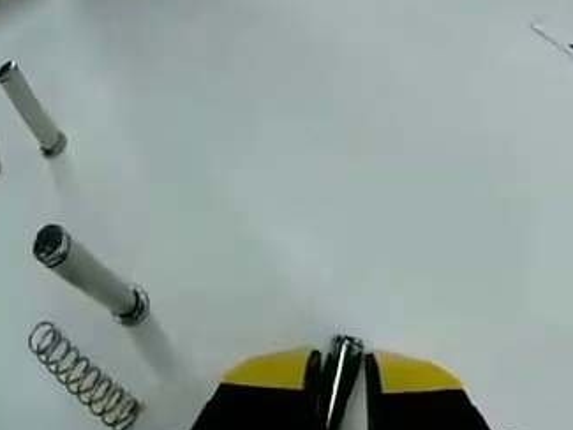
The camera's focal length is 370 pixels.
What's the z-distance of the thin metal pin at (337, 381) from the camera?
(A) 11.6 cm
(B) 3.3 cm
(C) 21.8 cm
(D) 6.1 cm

(A)

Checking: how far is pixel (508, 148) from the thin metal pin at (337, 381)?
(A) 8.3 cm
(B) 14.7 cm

(B)

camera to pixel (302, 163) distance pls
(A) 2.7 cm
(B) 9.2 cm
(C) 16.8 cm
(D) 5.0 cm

(C)

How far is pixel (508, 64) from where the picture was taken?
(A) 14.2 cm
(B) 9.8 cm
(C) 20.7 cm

(C)

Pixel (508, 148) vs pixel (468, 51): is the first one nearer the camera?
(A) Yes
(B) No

(A)

